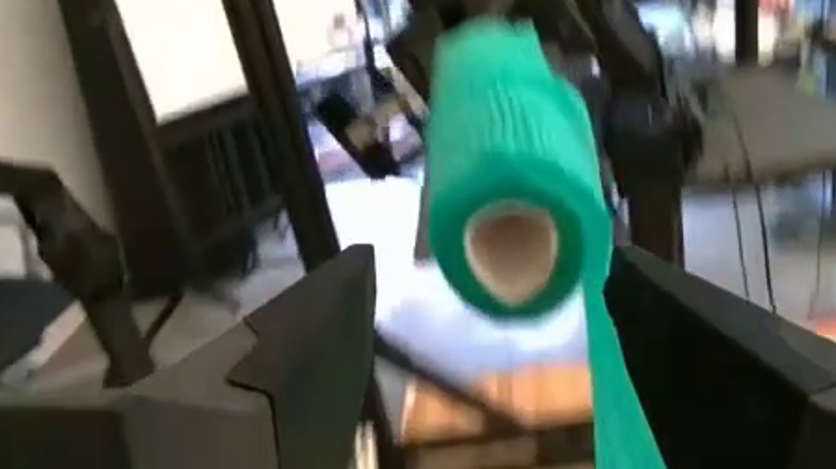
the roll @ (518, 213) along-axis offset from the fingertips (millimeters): 13
